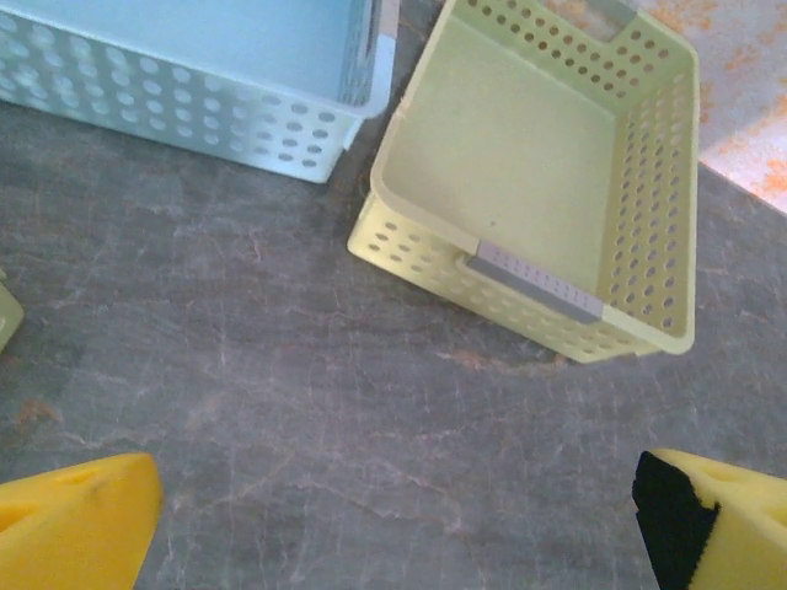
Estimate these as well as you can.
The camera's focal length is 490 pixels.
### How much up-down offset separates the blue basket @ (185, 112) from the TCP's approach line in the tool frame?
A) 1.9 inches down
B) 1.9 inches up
B

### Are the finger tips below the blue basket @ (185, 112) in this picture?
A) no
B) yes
B

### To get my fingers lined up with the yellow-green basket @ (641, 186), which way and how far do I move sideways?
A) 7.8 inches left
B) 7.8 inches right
B

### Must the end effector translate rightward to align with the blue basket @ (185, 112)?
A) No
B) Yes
A

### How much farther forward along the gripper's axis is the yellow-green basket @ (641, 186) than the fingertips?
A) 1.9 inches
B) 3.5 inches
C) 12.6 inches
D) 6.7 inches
C

